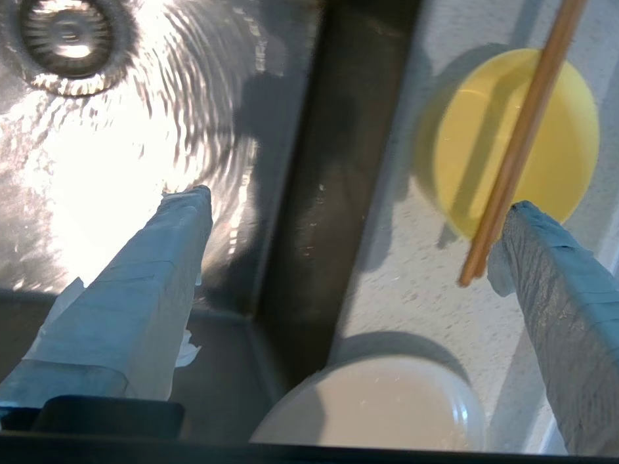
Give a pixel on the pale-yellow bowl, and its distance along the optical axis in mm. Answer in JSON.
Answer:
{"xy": [553, 139], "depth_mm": 280}

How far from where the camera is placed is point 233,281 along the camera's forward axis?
48.7 cm

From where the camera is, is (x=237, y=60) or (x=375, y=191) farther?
(x=237, y=60)

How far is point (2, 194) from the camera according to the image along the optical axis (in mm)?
409

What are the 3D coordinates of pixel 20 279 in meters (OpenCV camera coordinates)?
(-0.285, 0.047, 0.419)

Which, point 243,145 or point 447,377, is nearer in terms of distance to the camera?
point 447,377

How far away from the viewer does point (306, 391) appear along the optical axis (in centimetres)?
29.2

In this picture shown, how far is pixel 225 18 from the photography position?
456 mm

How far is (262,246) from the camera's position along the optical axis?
0.49 meters

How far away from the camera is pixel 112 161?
0.44 meters

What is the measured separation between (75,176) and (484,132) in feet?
1.26

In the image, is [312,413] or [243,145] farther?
[243,145]

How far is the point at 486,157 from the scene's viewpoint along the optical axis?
275 mm

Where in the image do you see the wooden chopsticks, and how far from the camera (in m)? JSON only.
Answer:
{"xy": [518, 139], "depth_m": 0.242}

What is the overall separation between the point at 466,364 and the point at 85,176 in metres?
0.40

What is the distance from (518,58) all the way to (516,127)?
5.0 centimetres

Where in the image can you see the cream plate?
(381,401)

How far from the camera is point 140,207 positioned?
0.45 m

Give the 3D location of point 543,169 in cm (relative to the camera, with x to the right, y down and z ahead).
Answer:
(16.0, -4.3, 28.5)

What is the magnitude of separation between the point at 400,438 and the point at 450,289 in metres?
0.12
